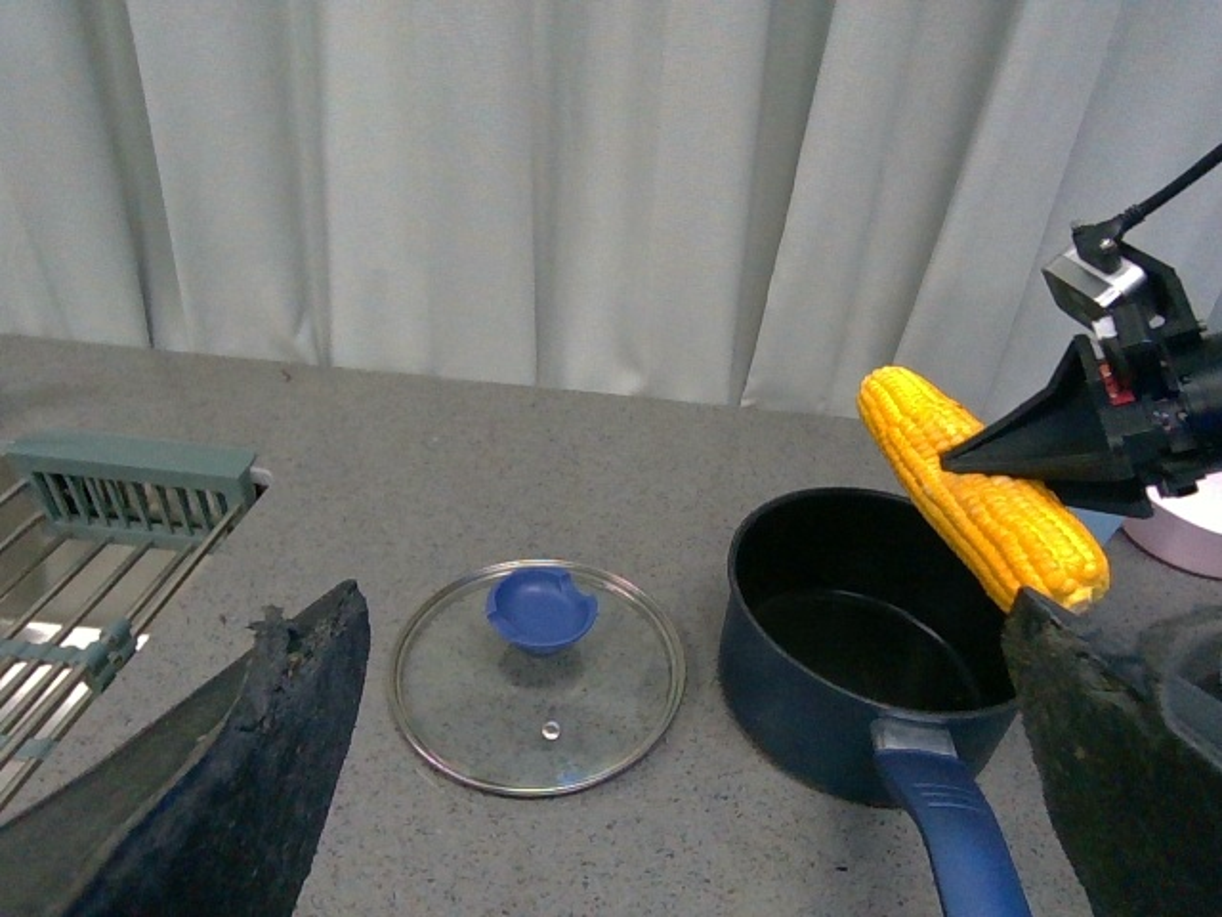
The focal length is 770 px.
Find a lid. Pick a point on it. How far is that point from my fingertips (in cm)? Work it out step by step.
Where the fingertips would meet: pixel (687, 609), depth ~ 10.2 cm
Lid: pixel (520, 715), depth ~ 41.8 cm
Forward = object depth - fingertip depth = 41.8 - 10.2 = 31.6 cm
Right of the fingertips ~ -5.9 cm
Down from the fingertips ~ 11.6 cm
Straight-line distance = sqrt(forward**2 + right**2 + down**2) = sqrt(31.6**2 + (-5.9)**2 + 11.6**2) = 34.2 cm
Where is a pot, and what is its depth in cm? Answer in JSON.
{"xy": [863, 663], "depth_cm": 45.8}
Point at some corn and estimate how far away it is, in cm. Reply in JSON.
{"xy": [1007, 526], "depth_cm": 30.0}
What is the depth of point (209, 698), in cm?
7.4
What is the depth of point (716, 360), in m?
0.701
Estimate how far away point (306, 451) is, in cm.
62.8
